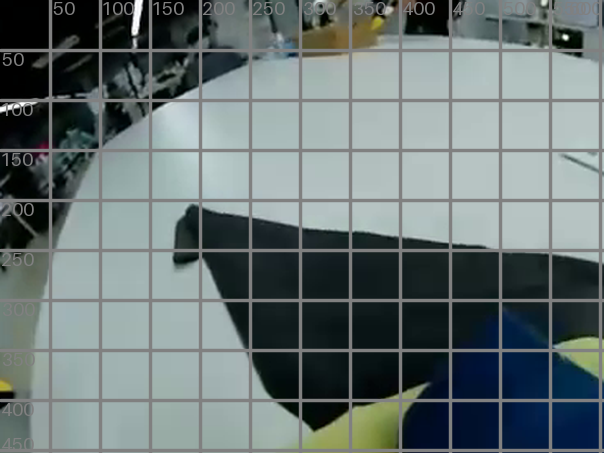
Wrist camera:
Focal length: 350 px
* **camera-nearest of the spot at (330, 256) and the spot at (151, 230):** spot at (330, 256)
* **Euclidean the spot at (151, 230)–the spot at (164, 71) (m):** 5.163
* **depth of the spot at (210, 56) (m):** 2.589
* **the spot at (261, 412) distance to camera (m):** 0.161
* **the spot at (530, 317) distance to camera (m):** 0.144
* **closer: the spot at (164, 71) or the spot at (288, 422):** spot at (288, 422)
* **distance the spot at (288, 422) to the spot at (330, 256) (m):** 0.114
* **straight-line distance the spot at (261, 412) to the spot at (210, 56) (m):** 2.967
